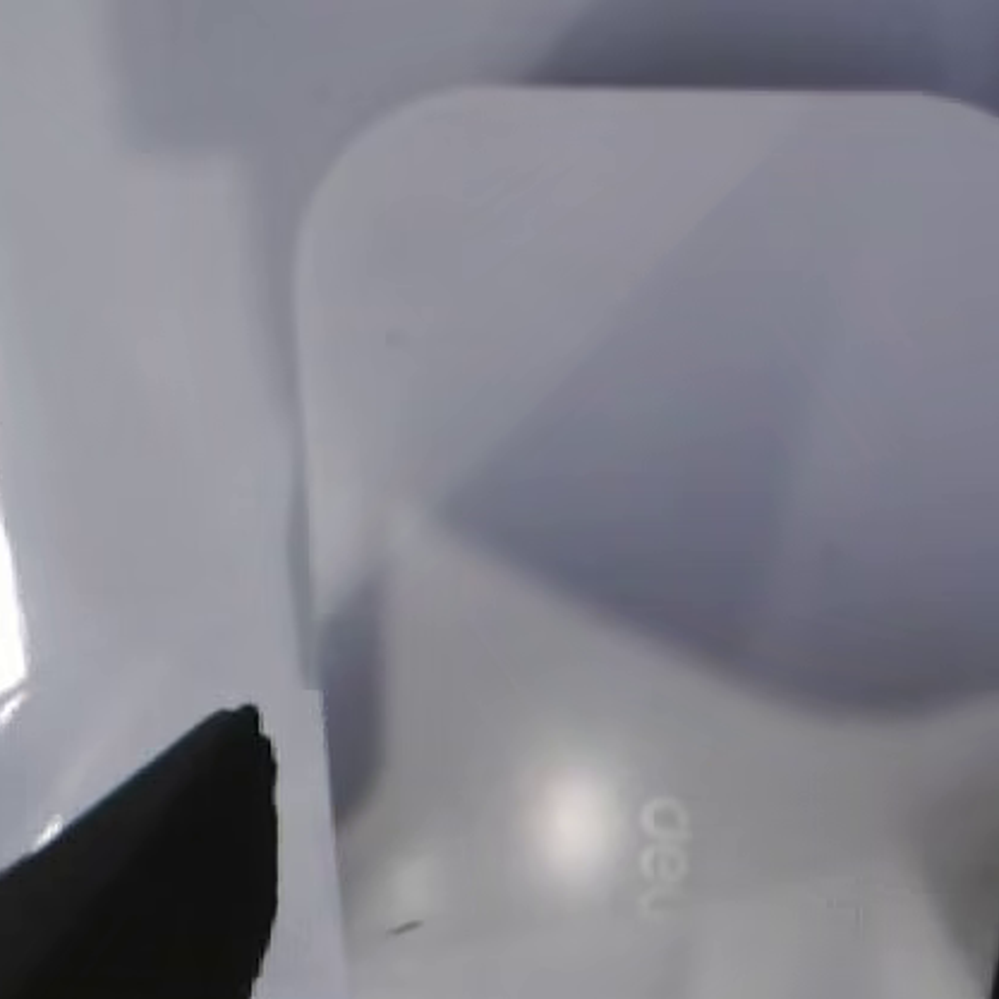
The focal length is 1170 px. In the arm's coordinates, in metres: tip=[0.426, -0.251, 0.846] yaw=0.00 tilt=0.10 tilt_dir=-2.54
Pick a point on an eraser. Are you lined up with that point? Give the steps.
Eraser: pixel (688, 602)
Spot straight below the gripper: (610, 778)
Error right in the image: about 0.007 m
Error up in the image: about 0.030 m
Image right, in the arm's axes = (cos(yaw), sin(yaw)) = (cos(0.00), sin(0.00)) = (1.000, 0.000)
Image up, in the arm's axes = (-sin(yaw), cos(yaw)) = (0.000, 1.000)
Move = error right * image right + error up * image up = 0.007 * (1.000, 0.000) + 0.030 * (0.000, 1.000) = (0.007, 0.030) m
Goal = tip + move = (0.426, -0.251) + (0.007, 0.030) = (0.433, -0.221) m
Length of the move = sqrt(0.007^2 + 0.030^2) = 0.031 m
Lined up (within 0.02 m)? 0.031 >= 0.02, so no
